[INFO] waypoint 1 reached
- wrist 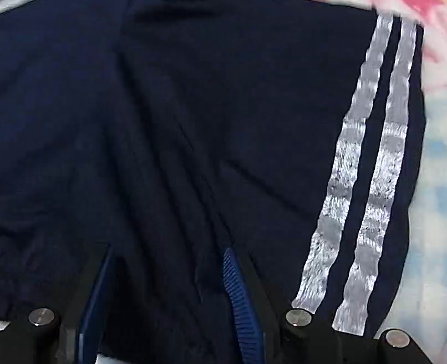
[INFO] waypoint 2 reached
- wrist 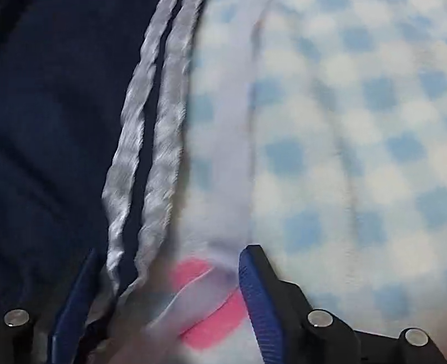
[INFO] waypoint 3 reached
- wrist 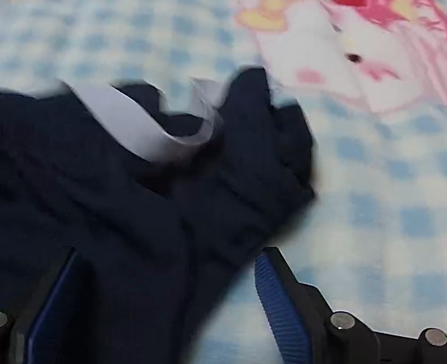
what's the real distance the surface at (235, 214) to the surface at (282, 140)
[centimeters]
3

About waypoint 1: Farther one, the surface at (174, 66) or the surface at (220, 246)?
surface at (174, 66)

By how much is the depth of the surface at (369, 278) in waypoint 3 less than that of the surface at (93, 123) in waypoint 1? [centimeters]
5

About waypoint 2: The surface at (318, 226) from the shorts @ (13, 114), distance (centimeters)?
19

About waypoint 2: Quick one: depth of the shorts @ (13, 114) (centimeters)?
19

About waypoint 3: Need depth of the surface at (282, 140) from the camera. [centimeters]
12

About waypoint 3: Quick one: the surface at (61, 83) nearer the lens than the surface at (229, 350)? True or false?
false

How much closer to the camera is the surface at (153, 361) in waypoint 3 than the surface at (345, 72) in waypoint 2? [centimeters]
5

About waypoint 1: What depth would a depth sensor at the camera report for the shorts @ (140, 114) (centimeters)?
16

